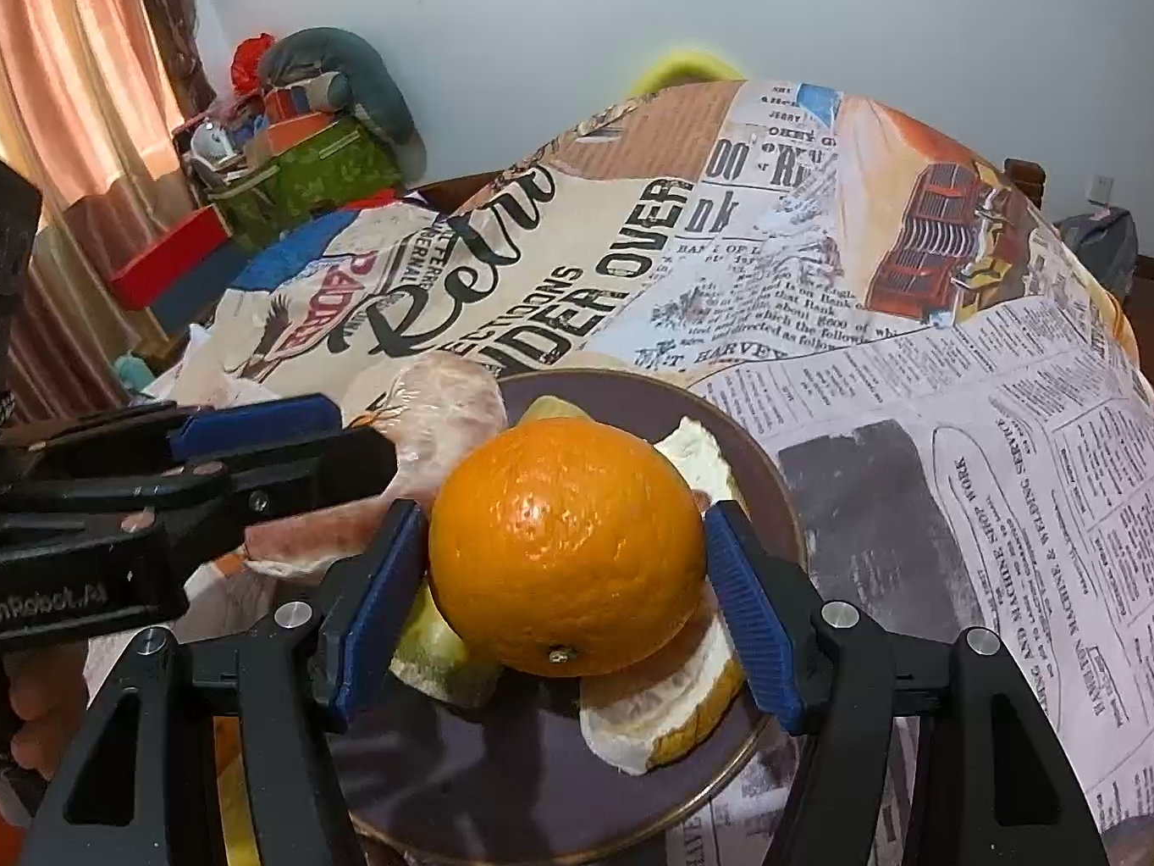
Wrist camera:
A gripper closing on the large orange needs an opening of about 6.0 centimeters.
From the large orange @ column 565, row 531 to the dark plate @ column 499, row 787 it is 9.4 centimeters.
